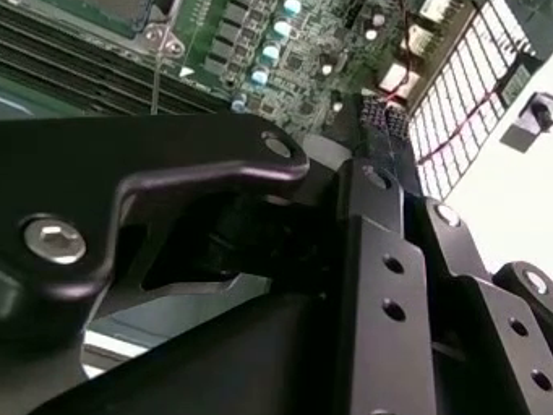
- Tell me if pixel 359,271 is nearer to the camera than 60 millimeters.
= no
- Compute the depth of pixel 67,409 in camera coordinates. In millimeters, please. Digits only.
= 64
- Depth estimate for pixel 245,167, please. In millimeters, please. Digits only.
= 110
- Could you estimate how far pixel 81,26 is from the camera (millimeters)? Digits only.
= 339
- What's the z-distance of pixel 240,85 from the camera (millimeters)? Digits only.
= 351
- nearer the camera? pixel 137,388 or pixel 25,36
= pixel 137,388
